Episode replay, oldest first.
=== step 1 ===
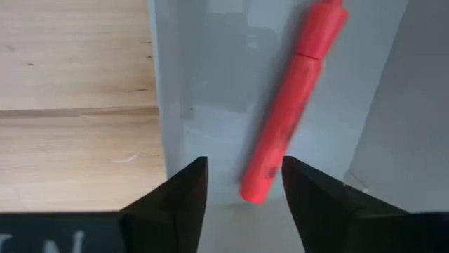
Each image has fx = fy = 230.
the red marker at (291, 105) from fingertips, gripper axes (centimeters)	right 2.5, up 2.5 and forward 2.4
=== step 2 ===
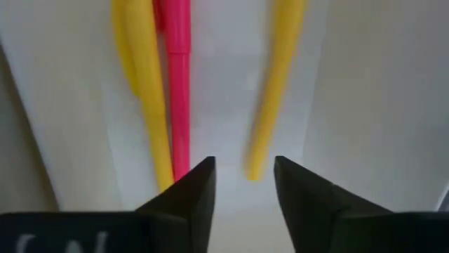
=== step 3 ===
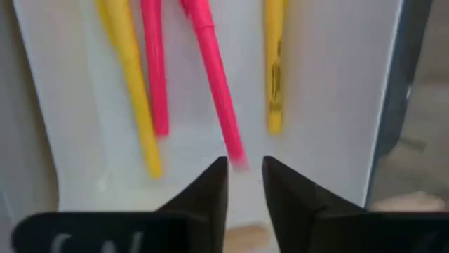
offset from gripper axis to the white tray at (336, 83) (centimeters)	right 4.3 and up 3.8
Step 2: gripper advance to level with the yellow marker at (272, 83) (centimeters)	3.0
